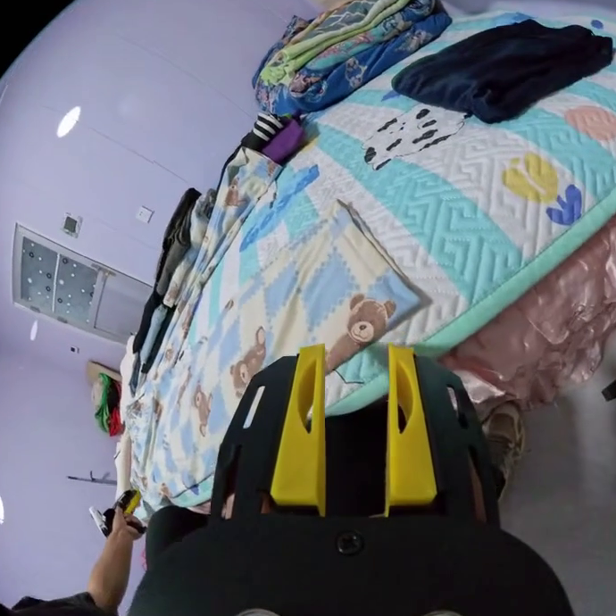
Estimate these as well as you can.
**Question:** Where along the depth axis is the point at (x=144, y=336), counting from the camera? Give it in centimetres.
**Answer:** Close to 95.2 centimetres.

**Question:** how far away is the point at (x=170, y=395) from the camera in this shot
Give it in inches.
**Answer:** Looks like 23.0 inches.

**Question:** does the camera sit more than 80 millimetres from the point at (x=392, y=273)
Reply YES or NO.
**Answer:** YES

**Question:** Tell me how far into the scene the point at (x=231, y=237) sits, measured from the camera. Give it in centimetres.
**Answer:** That's 65.8 centimetres.

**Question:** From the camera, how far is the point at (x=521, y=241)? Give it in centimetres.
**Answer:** About 14.1 centimetres from the camera.

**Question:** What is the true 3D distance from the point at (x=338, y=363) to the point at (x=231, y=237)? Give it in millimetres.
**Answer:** Estimated: 555 millimetres.

